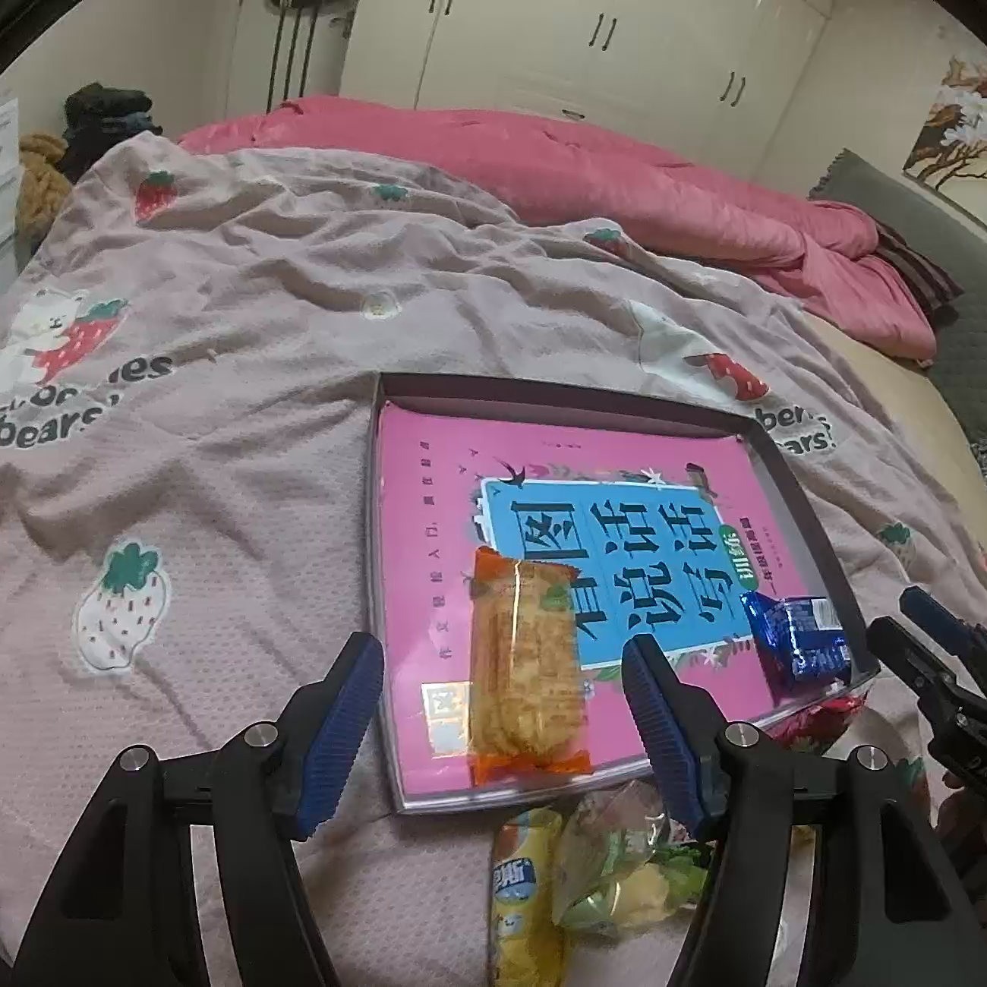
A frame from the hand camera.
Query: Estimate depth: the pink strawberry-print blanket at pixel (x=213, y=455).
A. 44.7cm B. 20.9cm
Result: B
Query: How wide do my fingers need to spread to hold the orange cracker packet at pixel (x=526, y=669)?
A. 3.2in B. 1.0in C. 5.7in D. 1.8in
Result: D
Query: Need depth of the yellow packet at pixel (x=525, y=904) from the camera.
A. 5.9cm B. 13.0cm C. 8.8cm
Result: B
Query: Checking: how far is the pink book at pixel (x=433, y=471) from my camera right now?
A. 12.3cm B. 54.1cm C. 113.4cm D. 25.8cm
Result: D
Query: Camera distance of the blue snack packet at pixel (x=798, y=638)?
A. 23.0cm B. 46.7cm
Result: A
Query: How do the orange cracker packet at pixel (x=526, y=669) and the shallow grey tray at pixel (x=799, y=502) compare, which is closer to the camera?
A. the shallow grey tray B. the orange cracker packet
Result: B
